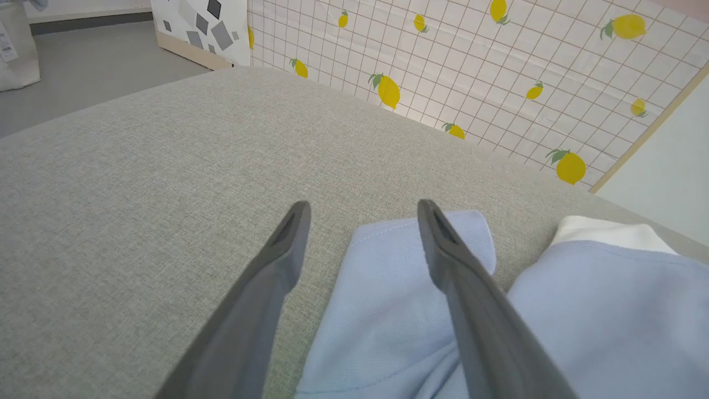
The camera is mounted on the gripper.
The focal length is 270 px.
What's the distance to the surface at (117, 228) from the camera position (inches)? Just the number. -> 6.5
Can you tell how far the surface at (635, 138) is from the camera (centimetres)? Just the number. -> 67.4
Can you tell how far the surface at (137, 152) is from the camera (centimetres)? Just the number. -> 21.8
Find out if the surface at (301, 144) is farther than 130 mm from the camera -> Yes.
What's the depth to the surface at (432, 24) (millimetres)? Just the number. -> 737
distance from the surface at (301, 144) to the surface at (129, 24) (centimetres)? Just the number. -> 185.8
